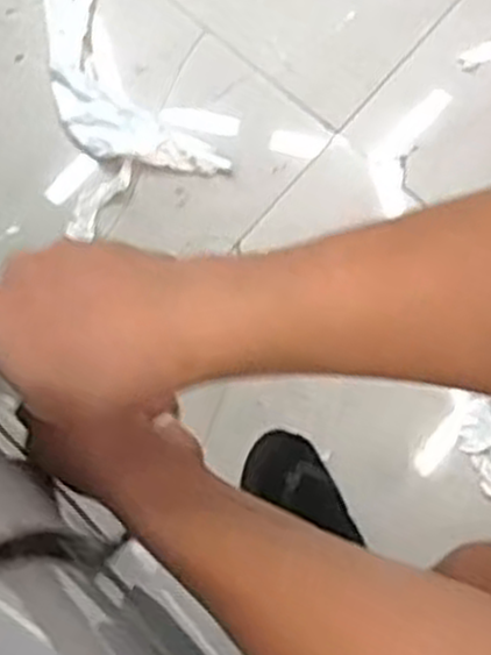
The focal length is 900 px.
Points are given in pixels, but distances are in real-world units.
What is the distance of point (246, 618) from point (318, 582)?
3.3cm

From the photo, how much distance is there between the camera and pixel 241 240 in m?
1.339

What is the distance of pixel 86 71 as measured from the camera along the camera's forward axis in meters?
1.365

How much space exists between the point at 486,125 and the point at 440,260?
1.170 m

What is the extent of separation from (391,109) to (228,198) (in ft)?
0.988

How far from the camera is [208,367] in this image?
353 mm

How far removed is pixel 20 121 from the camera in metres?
1.359

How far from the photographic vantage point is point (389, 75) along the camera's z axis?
139.2 centimetres

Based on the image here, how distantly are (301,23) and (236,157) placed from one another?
25.9 centimetres

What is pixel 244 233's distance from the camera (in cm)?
134.7

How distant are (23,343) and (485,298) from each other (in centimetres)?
19.5

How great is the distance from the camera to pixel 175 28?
4.564 ft

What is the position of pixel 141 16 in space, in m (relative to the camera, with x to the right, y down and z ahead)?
(-0.169, -0.503, 1.393)

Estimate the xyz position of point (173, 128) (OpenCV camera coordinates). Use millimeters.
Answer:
(-109, -302, 1331)

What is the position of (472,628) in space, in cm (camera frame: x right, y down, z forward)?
(7.9, 10.2, 33.5)

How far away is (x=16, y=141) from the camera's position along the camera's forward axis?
4.434 feet

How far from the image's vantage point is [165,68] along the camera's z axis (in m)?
1.391
